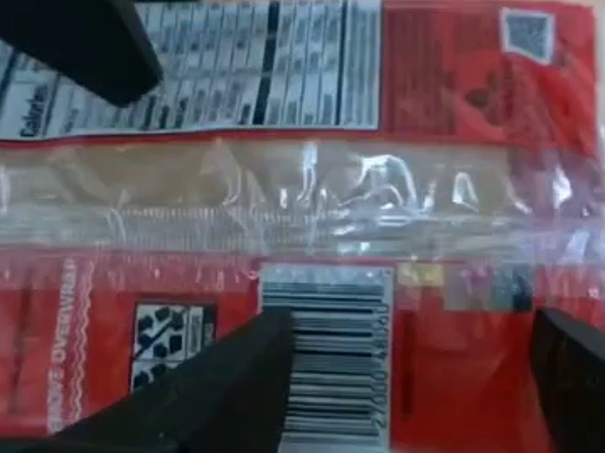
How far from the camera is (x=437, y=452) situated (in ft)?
0.335

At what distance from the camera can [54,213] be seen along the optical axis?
12.5cm

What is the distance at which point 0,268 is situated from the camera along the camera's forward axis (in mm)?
124

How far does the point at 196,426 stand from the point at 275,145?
0.232 feet

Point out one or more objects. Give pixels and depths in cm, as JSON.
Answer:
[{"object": "barcode packet", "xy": [391, 423], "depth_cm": 10.4}]

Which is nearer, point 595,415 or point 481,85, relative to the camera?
point 595,415

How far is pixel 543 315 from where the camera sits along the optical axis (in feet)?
0.315

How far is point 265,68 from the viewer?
4.99 inches

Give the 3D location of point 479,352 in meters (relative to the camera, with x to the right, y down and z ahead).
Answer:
(0.036, 0.025, 0.105)

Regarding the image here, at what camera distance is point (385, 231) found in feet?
0.372

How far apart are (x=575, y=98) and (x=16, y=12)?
11.6 cm

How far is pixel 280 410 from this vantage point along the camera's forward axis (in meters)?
0.094

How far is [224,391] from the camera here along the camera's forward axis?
7.0 cm

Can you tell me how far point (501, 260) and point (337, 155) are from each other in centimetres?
4.1

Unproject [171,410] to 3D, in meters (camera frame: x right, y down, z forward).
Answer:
(-0.015, 0.022, 0.066)

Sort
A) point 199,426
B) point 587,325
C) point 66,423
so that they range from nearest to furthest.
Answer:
1. point 199,426
2. point 587,325
3. point 66,423

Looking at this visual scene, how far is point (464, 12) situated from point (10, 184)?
11.2 centimetres

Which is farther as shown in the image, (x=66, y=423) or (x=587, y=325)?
(x=66, y=423)
